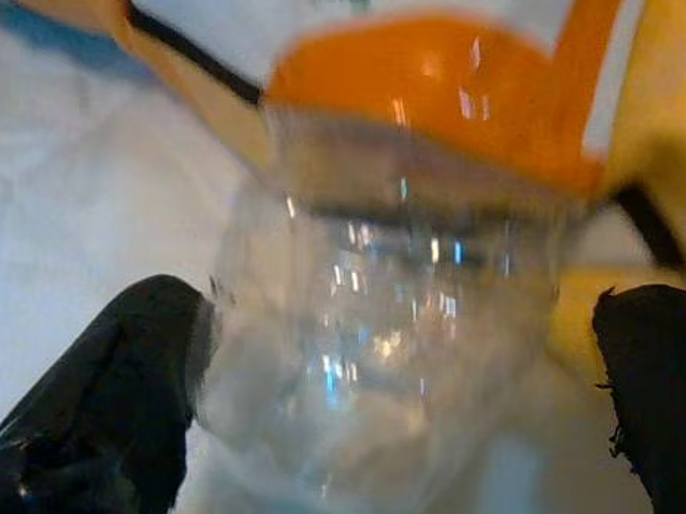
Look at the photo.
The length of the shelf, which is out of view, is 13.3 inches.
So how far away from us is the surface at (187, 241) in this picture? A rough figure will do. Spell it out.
Fifteen centimetres.
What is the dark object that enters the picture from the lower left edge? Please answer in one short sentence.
It is a finger of the gripper.
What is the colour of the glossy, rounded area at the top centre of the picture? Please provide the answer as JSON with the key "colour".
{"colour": "orange"}
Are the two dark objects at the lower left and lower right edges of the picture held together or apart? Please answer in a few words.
Held apart.
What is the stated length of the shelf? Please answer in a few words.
13.3 inches
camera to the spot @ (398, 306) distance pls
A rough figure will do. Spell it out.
Nine centimetres.
